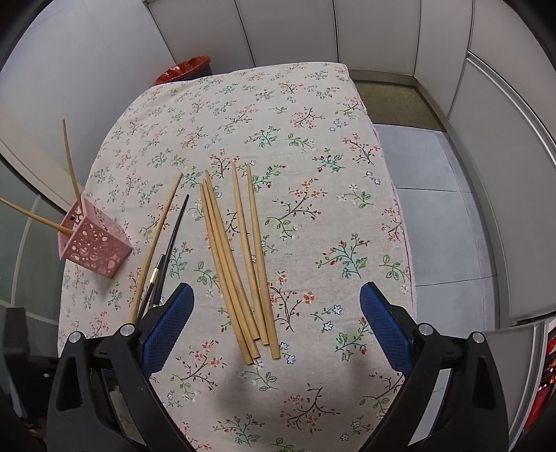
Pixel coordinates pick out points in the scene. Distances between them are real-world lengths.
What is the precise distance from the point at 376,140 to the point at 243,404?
0.360m

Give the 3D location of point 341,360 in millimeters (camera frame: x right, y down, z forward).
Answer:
(58, 120, 160)

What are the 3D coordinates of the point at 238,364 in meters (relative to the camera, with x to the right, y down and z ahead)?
(-0.038, 0.134, 0.176)

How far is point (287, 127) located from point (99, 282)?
0.394m

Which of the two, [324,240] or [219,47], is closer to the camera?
[324,240]

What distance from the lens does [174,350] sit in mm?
191

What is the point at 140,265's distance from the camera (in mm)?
250

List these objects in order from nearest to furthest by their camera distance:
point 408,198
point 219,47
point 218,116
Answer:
1. point 218,116
2. point 408,198
3. point 219,47

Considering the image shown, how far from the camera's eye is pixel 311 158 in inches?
10.63

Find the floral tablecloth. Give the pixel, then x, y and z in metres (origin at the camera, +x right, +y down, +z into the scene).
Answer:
(278, 104), at (0.001, -0.218, 0.335)

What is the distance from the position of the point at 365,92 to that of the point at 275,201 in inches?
36.01

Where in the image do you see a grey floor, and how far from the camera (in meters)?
(434, 208), 0.517 meters

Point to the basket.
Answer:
(93, 247)

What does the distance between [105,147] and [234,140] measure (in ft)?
1.259

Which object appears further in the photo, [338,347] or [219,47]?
[219,47]

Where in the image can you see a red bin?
(187,70)

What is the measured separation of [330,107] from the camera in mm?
307

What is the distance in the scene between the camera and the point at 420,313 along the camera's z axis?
414mm

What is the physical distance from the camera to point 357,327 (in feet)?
0.561

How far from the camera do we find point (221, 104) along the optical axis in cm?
37.1

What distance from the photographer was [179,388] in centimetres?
16.9
